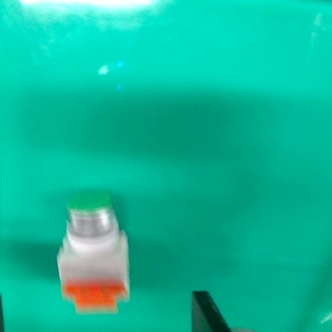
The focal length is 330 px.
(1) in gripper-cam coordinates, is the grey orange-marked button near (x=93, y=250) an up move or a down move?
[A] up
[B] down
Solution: A
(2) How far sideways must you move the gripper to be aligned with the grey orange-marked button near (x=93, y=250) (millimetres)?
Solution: left: 4 mm
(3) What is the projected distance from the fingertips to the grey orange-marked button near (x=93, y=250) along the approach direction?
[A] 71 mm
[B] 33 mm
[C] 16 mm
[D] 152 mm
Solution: C
